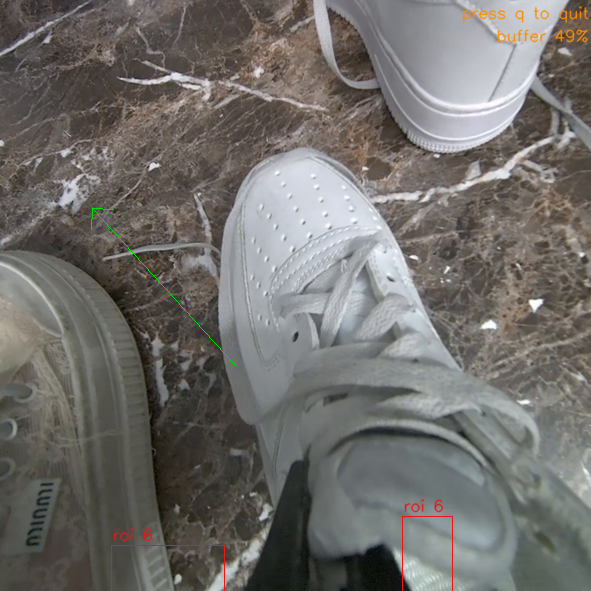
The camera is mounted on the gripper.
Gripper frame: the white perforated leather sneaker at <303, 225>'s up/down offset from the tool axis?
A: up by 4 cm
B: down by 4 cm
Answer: A: up by 4 cm
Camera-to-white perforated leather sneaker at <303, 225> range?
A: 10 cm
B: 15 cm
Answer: B: 15 cm
